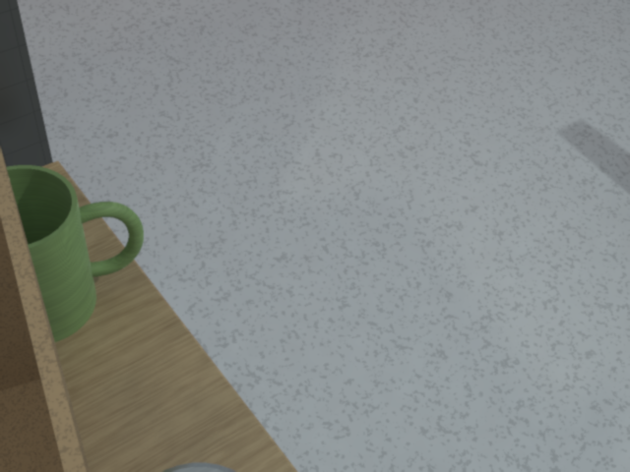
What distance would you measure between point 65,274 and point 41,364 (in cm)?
24.1

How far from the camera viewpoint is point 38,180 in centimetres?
53.3

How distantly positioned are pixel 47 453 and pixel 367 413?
1135 mm

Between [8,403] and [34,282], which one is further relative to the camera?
[8,403]

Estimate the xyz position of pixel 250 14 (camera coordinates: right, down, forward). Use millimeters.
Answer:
(-182, -626, 2424)

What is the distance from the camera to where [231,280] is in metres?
1.775

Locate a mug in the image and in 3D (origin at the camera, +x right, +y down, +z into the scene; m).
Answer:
[67,244], at (-0.146, 0.005, 0.505)

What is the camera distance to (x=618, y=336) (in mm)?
1742

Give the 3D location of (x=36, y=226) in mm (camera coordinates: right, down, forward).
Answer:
(-183, -6, 565)

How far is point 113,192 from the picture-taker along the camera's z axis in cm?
192.3

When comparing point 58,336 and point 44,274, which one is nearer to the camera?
point 44,274

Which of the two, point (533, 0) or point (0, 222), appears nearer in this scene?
point (0, 222)

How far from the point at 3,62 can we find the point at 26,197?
14.7 centimetres

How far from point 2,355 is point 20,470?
0.218 ft

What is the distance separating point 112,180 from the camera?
6.391 feet

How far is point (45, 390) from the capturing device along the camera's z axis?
278 mm

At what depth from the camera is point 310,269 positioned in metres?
1.808

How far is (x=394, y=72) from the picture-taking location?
89.98 inches
